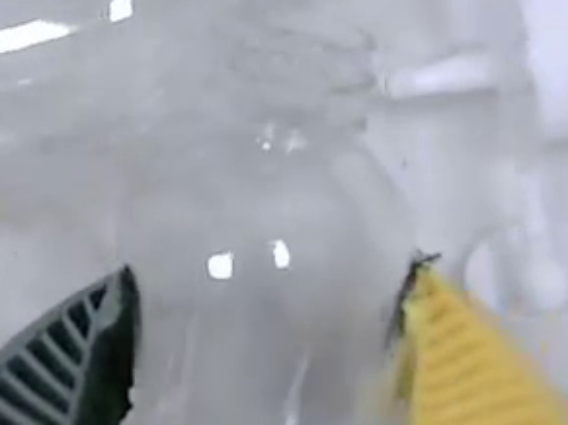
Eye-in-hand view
In three-dimensional space, how far apart are pixel (377, 10) and pixel (207, 86) (mm)?
29 mm
which one closer to camera, pixel (467, 381) or pixel (529, 75)?
pixel (467, 381)
I'd like the distance from the camera to pixel (377, 10). Give it in mm.
135 mm
Tell me how far into the scene pixel (24, 297) sits, measured from the camera. Give it in mm.
157 mm
Using depth, how far is pixel (24, 297) from pixel (467, 381) (mm)?
85 mm
Find the depth of pixel (207, 86). Give it in mm.
139 mm
